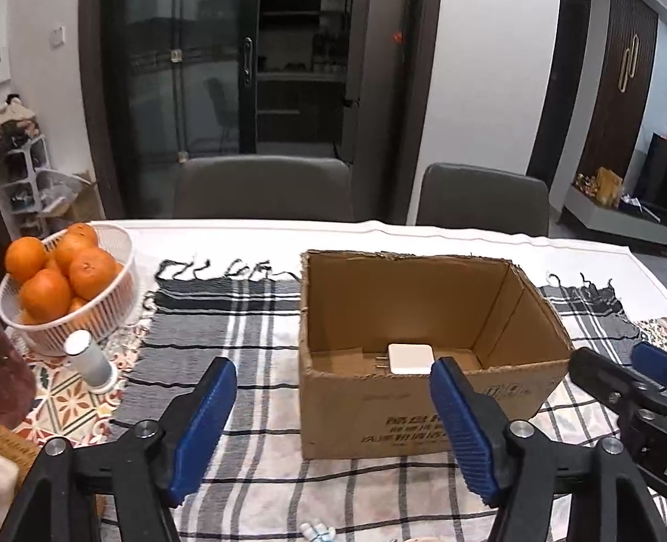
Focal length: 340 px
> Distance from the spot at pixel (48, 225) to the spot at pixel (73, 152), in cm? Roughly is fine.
~38 centimeters
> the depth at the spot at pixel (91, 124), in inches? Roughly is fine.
~47 inches
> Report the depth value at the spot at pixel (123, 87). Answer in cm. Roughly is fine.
~121 centimeters
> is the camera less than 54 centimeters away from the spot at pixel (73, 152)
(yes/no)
No
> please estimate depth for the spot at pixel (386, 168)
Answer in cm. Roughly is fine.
~168 centimeters
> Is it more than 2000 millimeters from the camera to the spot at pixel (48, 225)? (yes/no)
No
